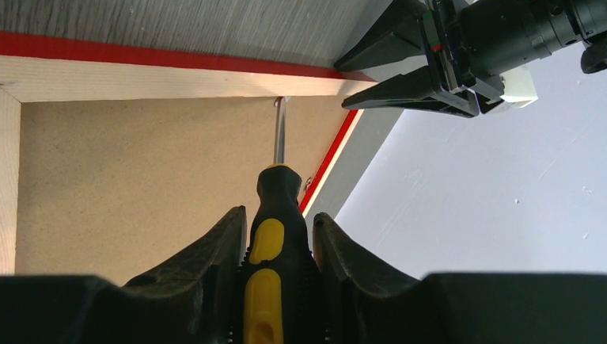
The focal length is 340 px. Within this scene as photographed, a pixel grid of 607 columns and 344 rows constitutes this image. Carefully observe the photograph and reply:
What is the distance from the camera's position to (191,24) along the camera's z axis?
0.165 meters

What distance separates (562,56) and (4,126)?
645 millimetres

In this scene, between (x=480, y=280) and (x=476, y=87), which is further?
(x=476, y=87)

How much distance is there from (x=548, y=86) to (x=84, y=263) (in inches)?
24.60

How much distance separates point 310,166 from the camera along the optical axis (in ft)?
1.258

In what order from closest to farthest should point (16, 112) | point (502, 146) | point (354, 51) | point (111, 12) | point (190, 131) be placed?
point (16, 112), point (111, 12), point (190, 131), point (354, 51), point (502, 146)

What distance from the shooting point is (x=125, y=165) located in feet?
0.579

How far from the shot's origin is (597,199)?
0.519 meters

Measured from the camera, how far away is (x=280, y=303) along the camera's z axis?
99 millimetres

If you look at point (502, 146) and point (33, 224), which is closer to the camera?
point (33, 224)

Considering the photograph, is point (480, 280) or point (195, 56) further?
point (195, 56)

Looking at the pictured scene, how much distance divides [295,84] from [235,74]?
64mm

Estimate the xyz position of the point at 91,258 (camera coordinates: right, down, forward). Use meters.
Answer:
(-0.128, 0.052, 0.198)

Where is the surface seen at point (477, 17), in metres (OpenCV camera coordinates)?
(0.121, -0.107, 0.243)

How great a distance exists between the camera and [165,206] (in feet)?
0.735

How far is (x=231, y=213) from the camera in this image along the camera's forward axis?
13.4 cm

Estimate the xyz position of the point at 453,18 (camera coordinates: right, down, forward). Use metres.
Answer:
(0.105, -0.108, 0.245)

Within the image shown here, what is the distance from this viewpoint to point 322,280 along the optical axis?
0.113 meters

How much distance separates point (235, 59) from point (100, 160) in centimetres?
9.2

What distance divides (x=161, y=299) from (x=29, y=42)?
0.373ft

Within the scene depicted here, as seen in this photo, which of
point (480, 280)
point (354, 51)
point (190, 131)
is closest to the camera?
point (480, 280)

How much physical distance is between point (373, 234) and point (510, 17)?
50.4cm

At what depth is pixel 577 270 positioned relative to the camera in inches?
21.33
